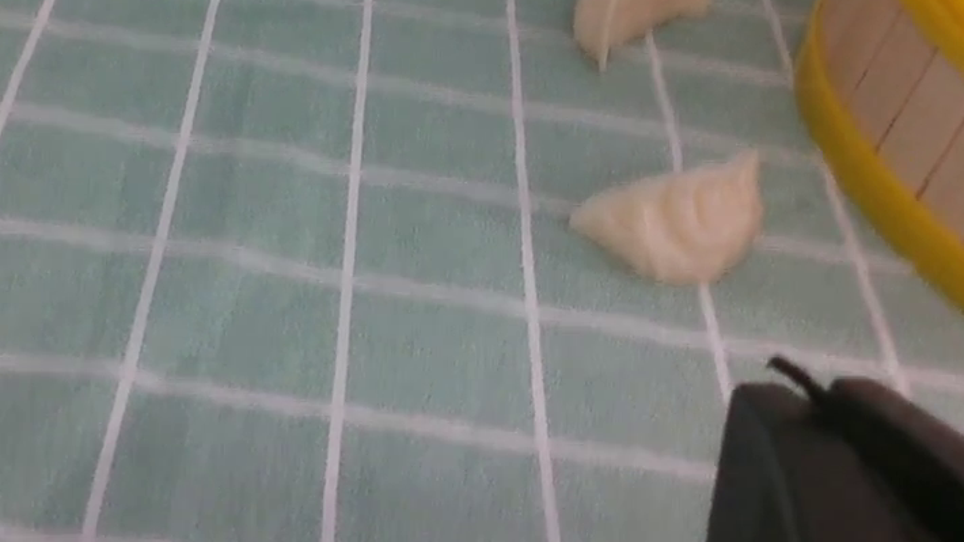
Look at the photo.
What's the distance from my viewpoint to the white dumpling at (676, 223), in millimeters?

327 millimeters

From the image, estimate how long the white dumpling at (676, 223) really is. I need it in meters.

0.047 meters

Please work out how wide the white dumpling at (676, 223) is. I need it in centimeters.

2.9 centimeters

